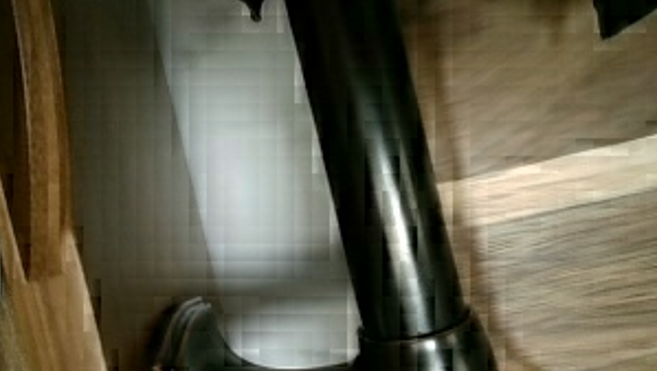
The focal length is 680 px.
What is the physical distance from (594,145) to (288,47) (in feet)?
0.311

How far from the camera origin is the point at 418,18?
0.640 feet

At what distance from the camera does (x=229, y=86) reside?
8.32 inches

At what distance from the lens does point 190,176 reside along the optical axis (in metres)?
0.211

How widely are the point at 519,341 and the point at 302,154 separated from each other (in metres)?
0.085

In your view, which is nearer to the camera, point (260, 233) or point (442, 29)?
point (442, 29)

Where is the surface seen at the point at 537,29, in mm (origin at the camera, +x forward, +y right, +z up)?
(196, 60, 45)

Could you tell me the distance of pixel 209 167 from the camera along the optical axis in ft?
0.702

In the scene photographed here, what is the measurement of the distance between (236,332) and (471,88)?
0.105 metres

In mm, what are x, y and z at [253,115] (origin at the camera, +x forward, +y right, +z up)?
(212, -24, 22)

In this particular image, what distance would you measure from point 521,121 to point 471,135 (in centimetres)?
1.5

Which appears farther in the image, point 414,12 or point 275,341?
point 275,341

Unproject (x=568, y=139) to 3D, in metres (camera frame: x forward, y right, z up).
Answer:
(0.199, 0.069, 0.013)

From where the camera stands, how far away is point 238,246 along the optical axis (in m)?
0.217

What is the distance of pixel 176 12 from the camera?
20.9cm

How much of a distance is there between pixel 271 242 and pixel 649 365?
117mm

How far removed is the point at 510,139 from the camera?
0.199 metres

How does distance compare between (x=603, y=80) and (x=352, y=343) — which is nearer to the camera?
(x=603, y=80)

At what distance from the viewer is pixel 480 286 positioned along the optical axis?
20.3 cm

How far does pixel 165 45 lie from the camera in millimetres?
210

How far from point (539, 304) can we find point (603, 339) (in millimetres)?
21
